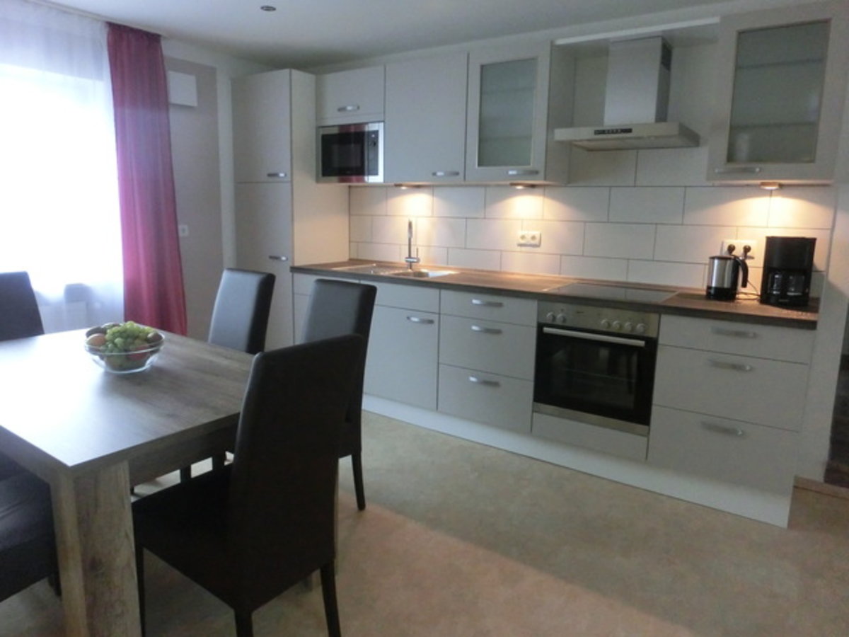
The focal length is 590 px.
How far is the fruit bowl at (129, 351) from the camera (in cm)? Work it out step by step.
Edges: (84, 344), (163, 344)
Actual size ~ 29.9 cm
Size in the image = 163 - 84 = 79 px
Distance = focal length * actual size / size in the image = 590 * 29.9 / 79 = 223.3 cm
